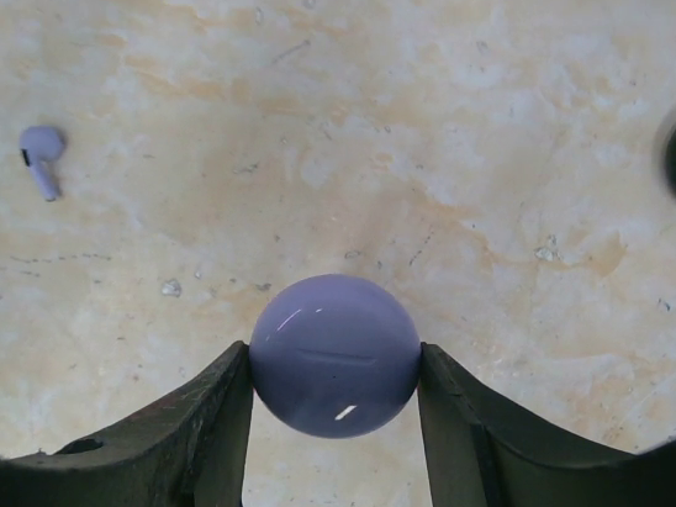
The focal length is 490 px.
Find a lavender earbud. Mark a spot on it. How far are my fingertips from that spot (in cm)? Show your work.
Where the fingertips would meet: at (343, 352), depth ≈ 14.9 cm
Lavender earbud: at (41, 143), depth ≈ 21.6 cm
Ahead = object depth − fingertip depth = 21.6 − 14.9 = 6.7 cm
Right of the fingertips ≈ -13.8 cm
Down from the fingertips ≈ -8.5 cm
Straight-line distance = √(ahead² + right² + down²) = √(6.7² + (-13.8)² + (-8.5)²) = 17.5 cm
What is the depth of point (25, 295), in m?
0.226
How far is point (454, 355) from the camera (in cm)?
21.8
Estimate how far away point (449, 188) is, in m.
0.215
